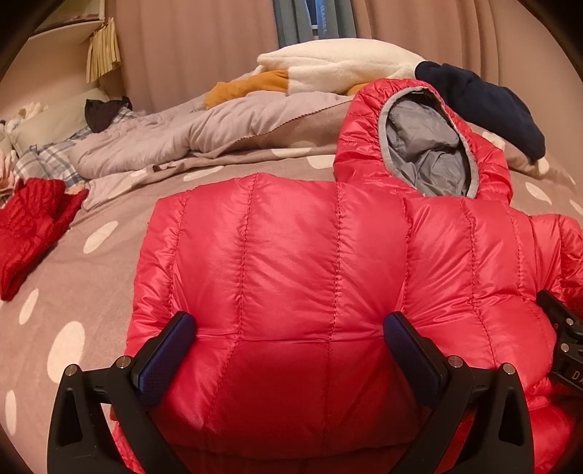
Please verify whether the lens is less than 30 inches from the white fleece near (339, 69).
yes
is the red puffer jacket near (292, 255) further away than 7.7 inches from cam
no
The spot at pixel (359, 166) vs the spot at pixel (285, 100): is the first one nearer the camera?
yes
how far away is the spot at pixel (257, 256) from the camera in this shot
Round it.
roughly 4 inches
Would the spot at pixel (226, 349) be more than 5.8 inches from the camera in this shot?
no
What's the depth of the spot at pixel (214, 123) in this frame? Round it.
roughly 13 inches
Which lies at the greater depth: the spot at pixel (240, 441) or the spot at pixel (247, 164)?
the spot at pixel (247, 164)
